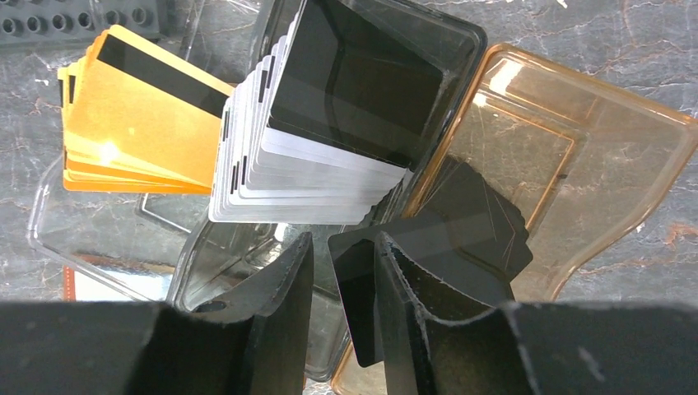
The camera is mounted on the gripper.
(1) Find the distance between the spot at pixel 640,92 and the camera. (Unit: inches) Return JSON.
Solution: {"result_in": 7.1}
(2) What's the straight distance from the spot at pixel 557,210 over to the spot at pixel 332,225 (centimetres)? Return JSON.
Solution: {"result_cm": 12.6}
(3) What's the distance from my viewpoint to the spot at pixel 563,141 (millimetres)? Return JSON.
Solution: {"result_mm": 189}
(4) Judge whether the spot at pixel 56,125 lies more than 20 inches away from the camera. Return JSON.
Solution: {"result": false}
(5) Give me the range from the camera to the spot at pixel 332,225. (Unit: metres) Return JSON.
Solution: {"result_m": 0.213}
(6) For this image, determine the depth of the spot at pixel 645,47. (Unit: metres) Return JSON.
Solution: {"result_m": 0.176}
